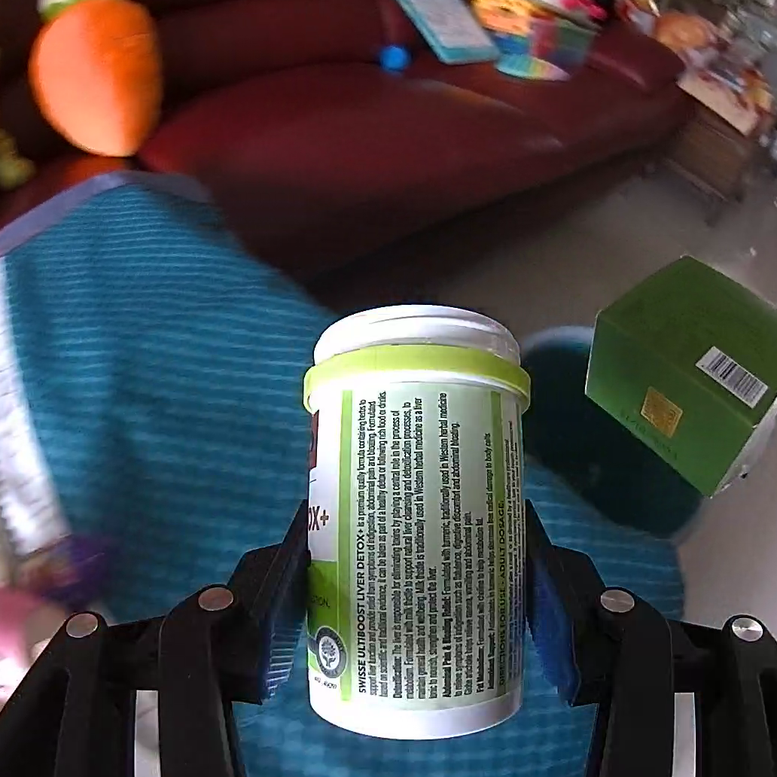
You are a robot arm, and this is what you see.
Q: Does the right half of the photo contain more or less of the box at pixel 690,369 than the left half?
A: more
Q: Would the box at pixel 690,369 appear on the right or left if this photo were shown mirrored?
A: left
